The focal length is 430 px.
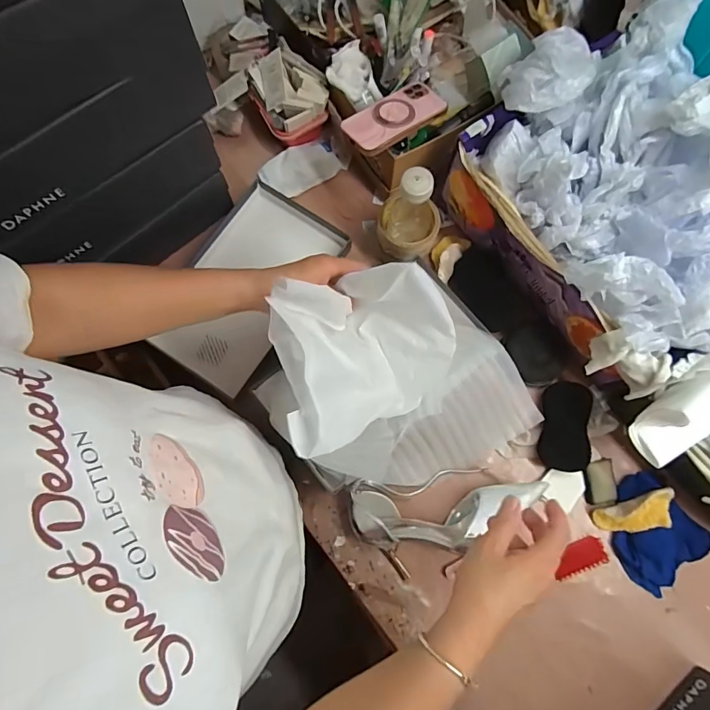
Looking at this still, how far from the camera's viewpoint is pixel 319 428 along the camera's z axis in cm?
40.0

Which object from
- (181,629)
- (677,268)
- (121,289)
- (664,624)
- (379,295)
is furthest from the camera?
(664,624)

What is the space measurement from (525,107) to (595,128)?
0.316ft

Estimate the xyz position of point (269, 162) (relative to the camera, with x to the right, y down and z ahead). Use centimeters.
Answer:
(-14.2, -32.0, 71.5)

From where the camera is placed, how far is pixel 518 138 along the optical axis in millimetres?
556

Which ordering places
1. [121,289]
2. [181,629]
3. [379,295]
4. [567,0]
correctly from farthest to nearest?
[567,0] → [379,295] → [121,289] → [181,629]

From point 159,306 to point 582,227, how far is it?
498mm

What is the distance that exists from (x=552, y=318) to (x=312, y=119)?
476mm

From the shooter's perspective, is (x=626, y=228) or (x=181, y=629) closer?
(x=181, y=629)

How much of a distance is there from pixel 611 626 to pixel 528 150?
2.118 feet

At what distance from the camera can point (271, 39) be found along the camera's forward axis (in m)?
0.69

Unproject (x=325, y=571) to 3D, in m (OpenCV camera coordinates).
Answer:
(-0.083, 0.605, 1.204)

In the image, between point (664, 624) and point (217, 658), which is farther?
point (664, 624)

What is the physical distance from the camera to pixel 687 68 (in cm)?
52.1

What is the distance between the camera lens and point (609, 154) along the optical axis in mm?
536

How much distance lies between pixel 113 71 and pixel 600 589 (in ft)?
2.80

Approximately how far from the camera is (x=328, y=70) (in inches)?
24.56

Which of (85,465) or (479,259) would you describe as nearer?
(85,465)

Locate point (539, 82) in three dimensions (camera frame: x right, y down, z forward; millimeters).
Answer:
(224, -330, 520)

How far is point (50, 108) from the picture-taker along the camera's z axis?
0.41 metres

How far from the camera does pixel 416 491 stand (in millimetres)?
600

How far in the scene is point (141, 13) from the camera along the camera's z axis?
382mm

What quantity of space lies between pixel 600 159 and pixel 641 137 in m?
0.05
